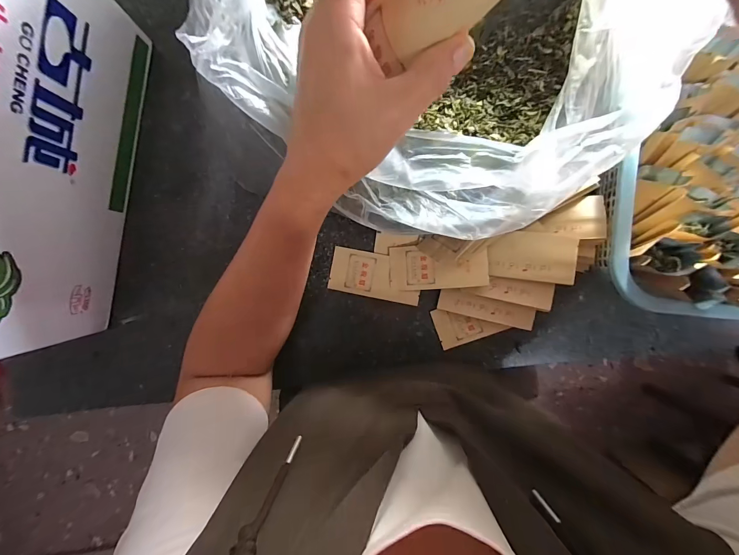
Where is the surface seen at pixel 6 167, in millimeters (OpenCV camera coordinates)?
(-281, -85, 246)

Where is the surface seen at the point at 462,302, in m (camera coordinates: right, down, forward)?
(0.111, 0.030, 0.381)

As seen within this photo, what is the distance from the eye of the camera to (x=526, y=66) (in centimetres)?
27.1

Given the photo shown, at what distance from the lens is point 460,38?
17.0 cm

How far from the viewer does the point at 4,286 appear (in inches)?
10.34

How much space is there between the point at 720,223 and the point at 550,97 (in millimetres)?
196

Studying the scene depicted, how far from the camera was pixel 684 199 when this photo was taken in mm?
284

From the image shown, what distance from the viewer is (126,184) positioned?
371 millimetres

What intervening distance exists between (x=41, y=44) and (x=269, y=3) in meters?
0.195

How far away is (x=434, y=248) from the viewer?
0.362 m

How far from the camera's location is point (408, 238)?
0.383m

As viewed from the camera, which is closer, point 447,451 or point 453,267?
point 447,451

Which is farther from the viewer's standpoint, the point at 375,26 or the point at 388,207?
the point at 388,207

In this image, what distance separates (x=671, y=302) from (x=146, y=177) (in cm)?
56.3

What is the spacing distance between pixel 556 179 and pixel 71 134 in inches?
16.60

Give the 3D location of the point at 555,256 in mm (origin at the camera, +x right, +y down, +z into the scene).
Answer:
(192, -21, 329)

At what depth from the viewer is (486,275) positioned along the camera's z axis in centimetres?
34.5

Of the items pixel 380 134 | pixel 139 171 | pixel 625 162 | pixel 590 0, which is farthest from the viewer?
pixel 139 171

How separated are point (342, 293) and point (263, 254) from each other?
170 millimetres

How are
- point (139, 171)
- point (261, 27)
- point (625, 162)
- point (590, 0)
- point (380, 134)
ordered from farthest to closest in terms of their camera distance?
point (139, 171) > point (625, 162) > point (590, 0) > point (261, 27) > point (380, 134)

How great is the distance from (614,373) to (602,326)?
1047 mm

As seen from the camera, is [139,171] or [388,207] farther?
[139,171]

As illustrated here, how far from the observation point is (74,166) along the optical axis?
11.96 inches
